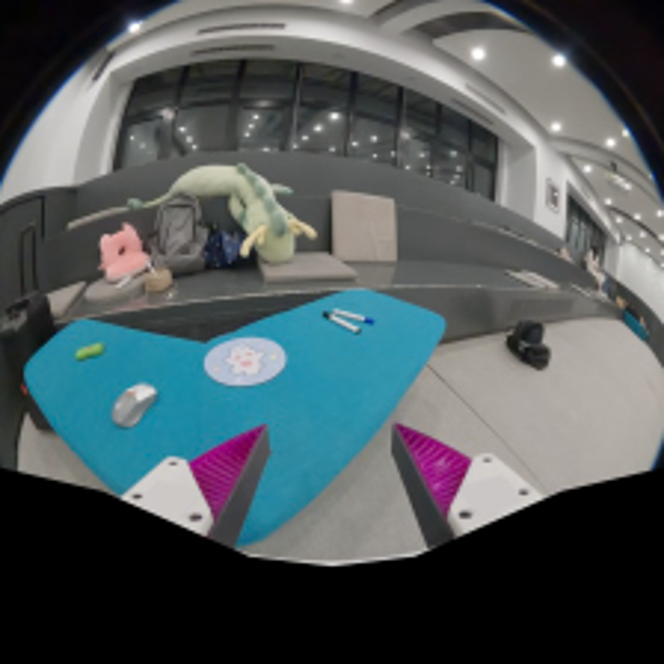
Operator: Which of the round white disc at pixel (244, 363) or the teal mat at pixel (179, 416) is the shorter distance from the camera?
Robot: The nearer one is the teal mat.
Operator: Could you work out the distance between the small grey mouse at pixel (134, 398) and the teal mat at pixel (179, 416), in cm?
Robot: 10.5 cm
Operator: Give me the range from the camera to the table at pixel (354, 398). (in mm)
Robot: It's roughly 520 mm from the lens.
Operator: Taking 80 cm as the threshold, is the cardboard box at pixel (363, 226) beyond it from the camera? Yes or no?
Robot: yes
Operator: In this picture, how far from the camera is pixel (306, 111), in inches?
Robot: 88.8 in from the camera.
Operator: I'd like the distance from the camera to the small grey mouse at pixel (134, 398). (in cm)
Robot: Looks like 38.2 cm.
